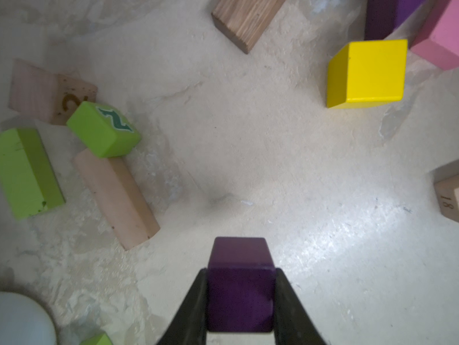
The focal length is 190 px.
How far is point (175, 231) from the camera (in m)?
0.155
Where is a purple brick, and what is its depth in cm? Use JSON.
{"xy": [389, 13], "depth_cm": 10.4}
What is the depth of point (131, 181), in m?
0.148
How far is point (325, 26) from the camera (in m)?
0.129
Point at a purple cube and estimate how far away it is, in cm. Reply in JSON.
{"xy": [242, 270], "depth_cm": 8.1}
